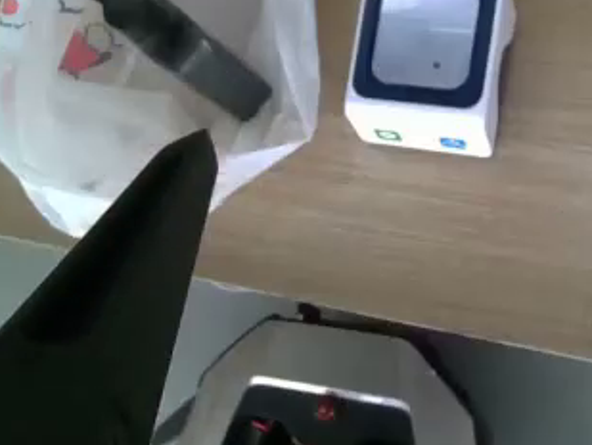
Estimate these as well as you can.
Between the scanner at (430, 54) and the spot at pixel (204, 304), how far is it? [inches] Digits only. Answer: 38.5
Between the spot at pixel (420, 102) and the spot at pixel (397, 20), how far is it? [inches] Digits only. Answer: 2.2
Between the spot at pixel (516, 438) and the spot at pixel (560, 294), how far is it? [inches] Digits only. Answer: 30.3
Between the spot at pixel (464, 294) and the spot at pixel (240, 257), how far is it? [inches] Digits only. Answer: 6.5
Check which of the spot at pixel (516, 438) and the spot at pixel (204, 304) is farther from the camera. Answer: spot at pixel (204, 304)
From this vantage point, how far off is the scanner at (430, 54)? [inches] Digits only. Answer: 14.8
